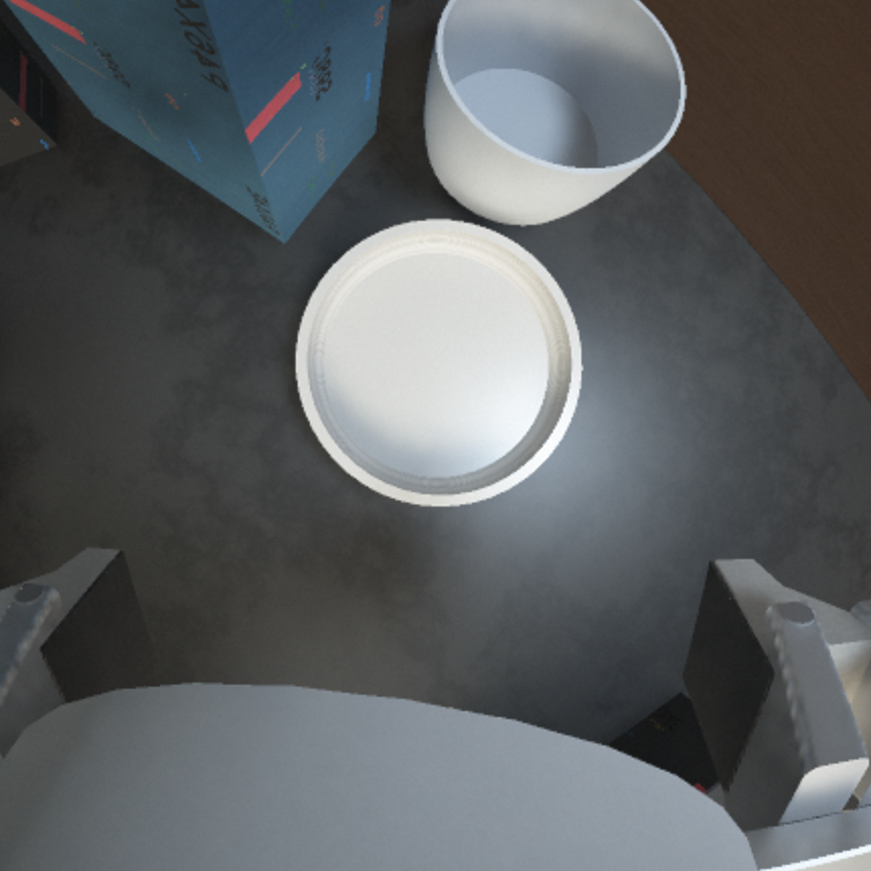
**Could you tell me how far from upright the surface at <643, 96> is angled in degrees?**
2 deg

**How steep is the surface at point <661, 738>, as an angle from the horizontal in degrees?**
90 deg

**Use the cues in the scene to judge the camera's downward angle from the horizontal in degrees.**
83 deg

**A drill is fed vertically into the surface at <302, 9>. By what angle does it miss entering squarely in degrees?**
90 deg

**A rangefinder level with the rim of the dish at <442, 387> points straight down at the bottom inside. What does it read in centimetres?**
1 cm

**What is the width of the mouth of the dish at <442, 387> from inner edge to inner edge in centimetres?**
8 cm

